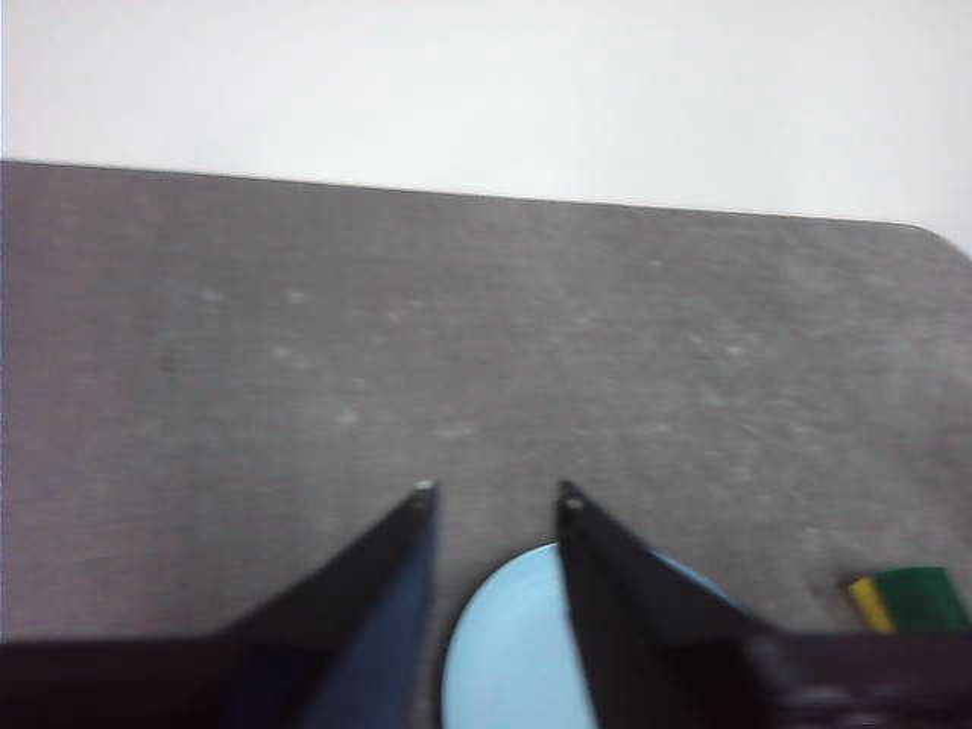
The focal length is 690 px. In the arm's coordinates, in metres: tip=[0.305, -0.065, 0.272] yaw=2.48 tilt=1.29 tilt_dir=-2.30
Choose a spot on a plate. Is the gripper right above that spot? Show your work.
Plate: at (509, 646)
Spot straight below the gripper: below the image
Offset right in the image ≈ 0.063 m
Offset up in the image ≈ 0.125 m
Image right, in the arm's axes = (cos(yaw), sin(yaw)) = (cos(2.48), sin(2.48)) = (-0.789, 0.614)
Image up, in the arm's axes = (-sin(yaw), cos(yaw)) = (-0.614, -0.789)
Move = offset right * image right + offset up * image up = 0.063 * (-0.789, 0.614) + 0.125 * (-0.614, -0.789) = (-0.126, -0.060) m
Target = tip + move = (0.305, -0.065) + (-0.126, -0.060) = (0.179, -0.125) m
Length of the move = sqrt((-0.126)^2 + (-0.060)^2) = 0.140 m
Lined up (within 0.02 m)? 0.140 >= 0.02, so no
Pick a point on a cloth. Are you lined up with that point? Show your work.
Cloth: at (910, 600)
Spot straight below the gripper: below the image
Offset right in the image ≈ 0.326 m
Offset up in the image ≈ 0.178 m
Image right, in the arm's axes = (cos(yaw), sin(yaw)) = (cos(2.48), sin(2.48)) = (-0.789, 0.614)
Image up, in the arm's axes = (-sin(yaw), cos(yaw)) = (-0.614, -0.789)
Move = offset right * image right + offset up * image up = 0.326 * (-0.789, 0.614) + 0.178 * (-0.614, -0.789) = (-0.367, 0.060) m
Target = tip + move = (0.305, -0.065) + (-0.367, 0.060) = (-0.062, -0.005) m
Length of the move = sqrt((-0.367)^2 + 0.060^2) = 0.372 m
Lined up (within 0.02 m)? 0.372 >= 0.02, so no
